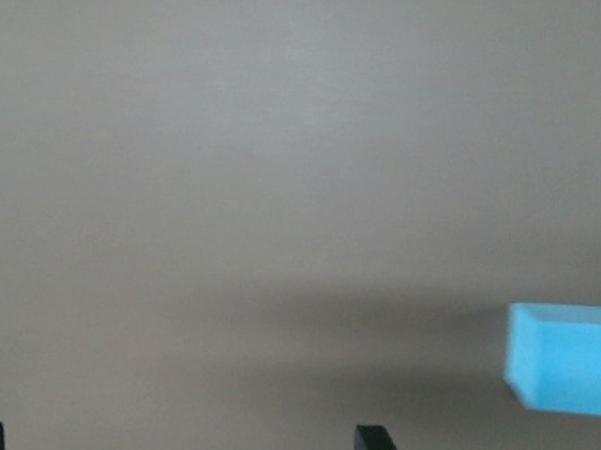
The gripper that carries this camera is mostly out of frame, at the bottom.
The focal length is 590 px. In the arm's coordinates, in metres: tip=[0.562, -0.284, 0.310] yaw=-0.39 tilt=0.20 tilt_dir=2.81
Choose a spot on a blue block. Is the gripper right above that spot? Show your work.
Blue block: pixel (572, 354)
Going straight down, the gripper lands at: (286, 249)
Error right in the picture ≈ 0.193 m
Error up in the picture ≈ -0.060 m
Picture right, in the arm's axes = (cos(yaw), sin(yaw)) = (cos(-0.39), sin(-0.39)) = (0.925, -0.380)
Picture up, in the arm's axes = (-sin(yaw), cos(yaw)) = (0.380, 0.925)
Move = error right * picture right + error up * picture up = 0.193 * (0.925, -0.380) + (-0.060) * (0.380, 0.925) = (0.156, -0.129) m
Goal = tip + move = (0.562, -0.284) + (0.156, -0.129) = (0.718, -0.413) m
Distance to move = sqrt(0.156^2 + (-0.129)^2) = 0.202 m
Lined up (within 0.02 m)? 0.202 >= 0.02, so no
